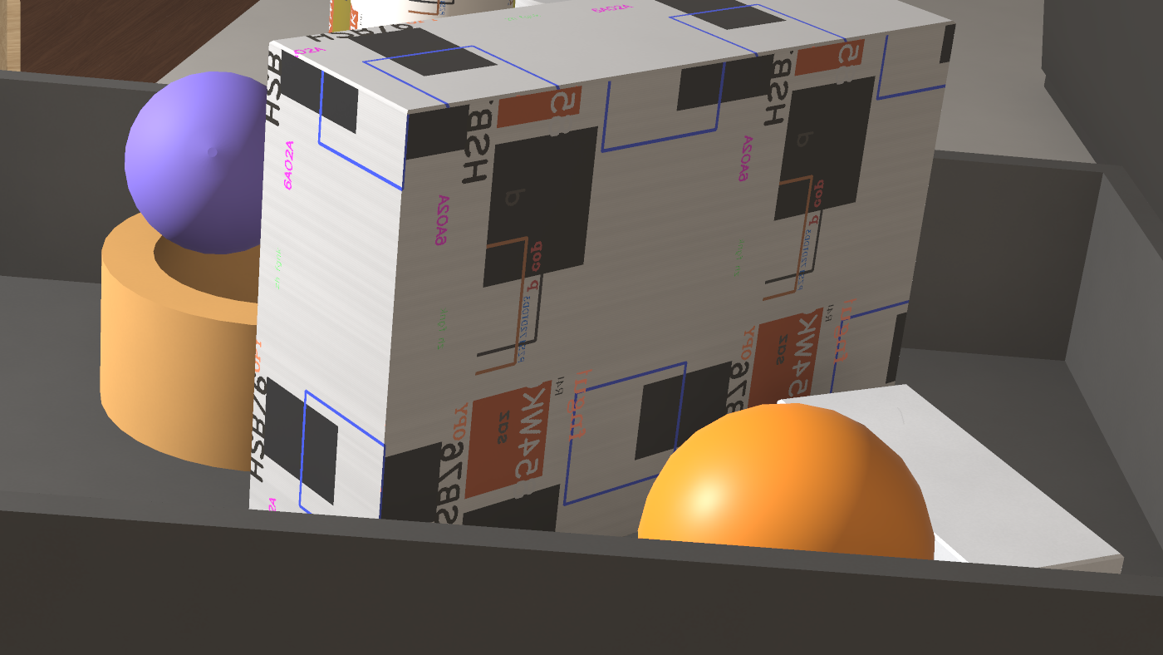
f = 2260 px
Which sits further from the lens, the ball near x=201, y=161 or the spot at x=936, y=270?
(A) the ball near x=201, y=161
(B) the spot at x=936, y=270
(B) the spot at x=936, y=270
How far does the box near x=576, y=245 lie from the point of view of this shot?
(A) 60.2 cm
(B) 90.1 cm
(C) 135.0 cm
(A) 60.2 cm
Of the spot at x=392, y=180 and the spot at x=123, y=251, which is a longer way from the camera?
(A) the spot at x=123, y=251
(B) the spot at x=392, y=180
(A) the spot at x=123, y=251
